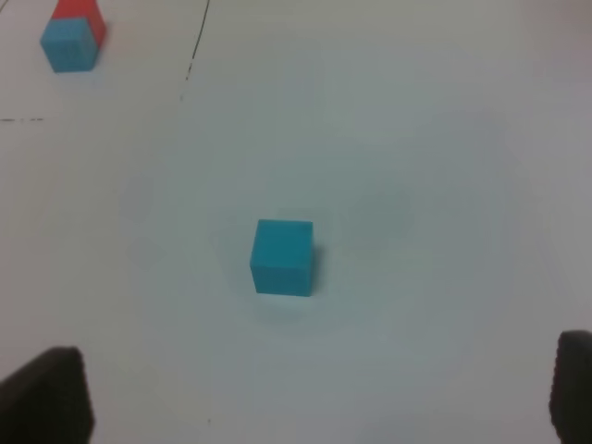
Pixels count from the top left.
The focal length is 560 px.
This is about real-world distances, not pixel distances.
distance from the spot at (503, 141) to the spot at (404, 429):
11.0 inches
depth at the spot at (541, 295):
16.0 inches
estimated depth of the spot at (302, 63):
23.1 inches
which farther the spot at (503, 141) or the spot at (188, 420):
the spot at (503, 141)
